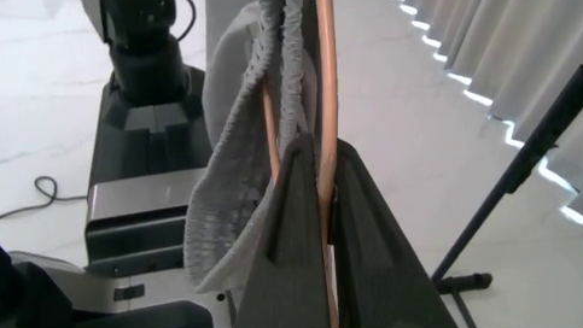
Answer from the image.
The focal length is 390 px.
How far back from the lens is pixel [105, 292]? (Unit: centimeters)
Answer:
About 35.6 cm.
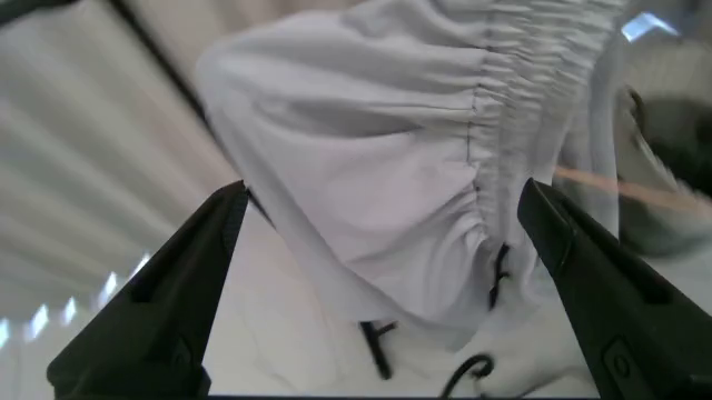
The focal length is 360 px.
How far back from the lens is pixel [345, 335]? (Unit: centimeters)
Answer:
About 123.3 cm.
